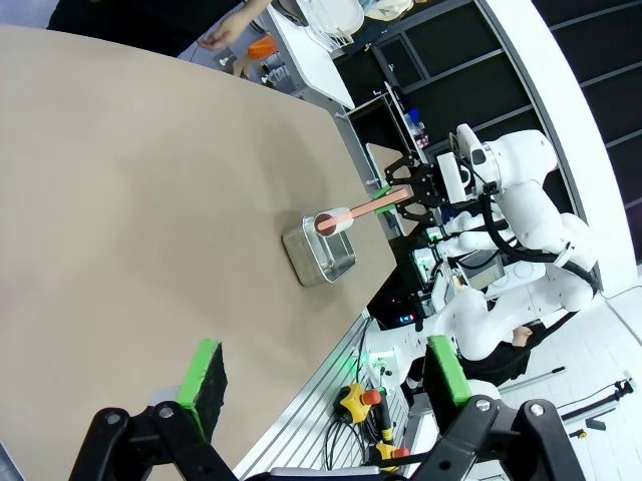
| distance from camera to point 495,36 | 330 centimeters |
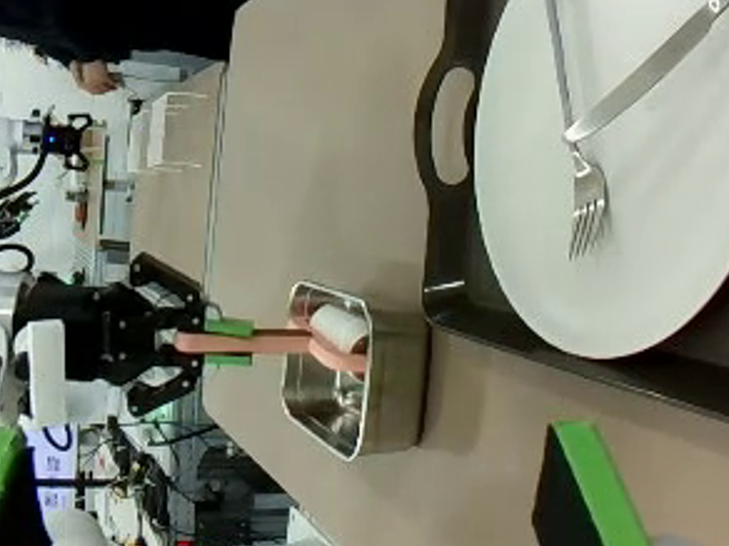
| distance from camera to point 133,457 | 242 centimeters |
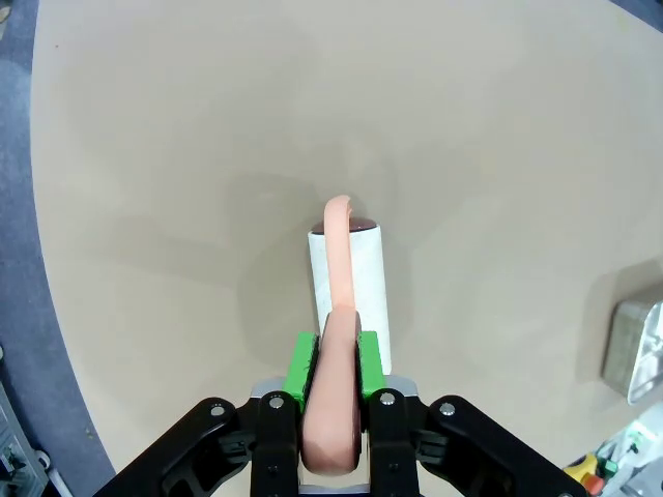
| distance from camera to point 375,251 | 21 centimeters |
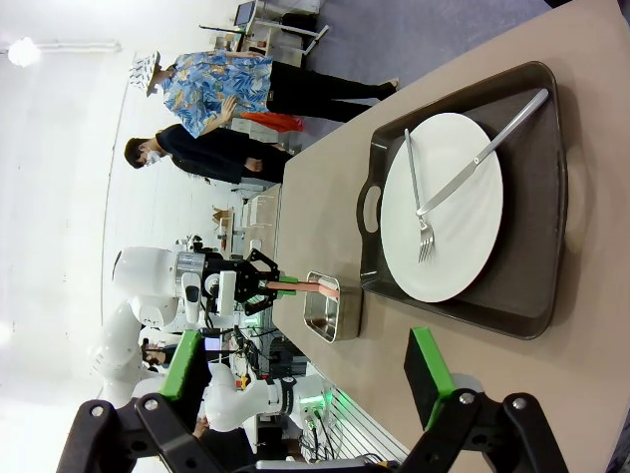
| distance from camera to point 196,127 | 194 centimeters |
